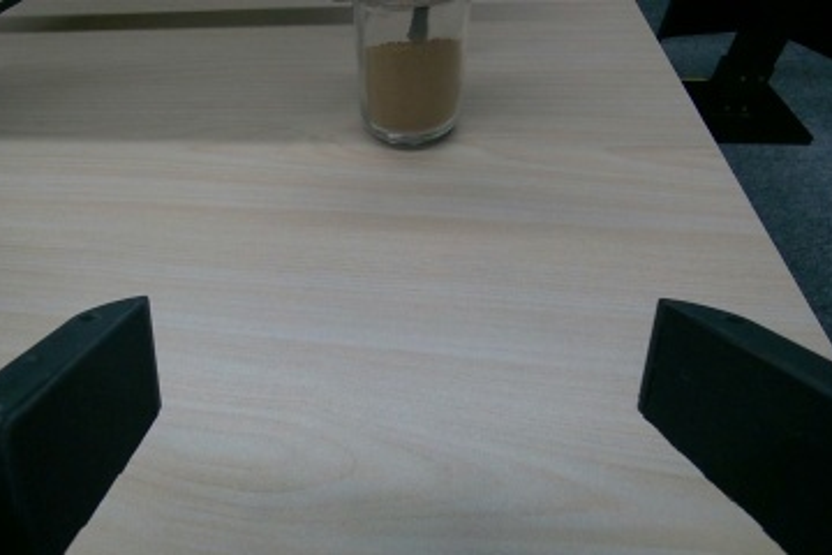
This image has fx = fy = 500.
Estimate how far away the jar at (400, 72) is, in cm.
25.0
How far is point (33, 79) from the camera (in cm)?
37.8
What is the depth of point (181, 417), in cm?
17.3
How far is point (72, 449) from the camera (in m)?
0.07
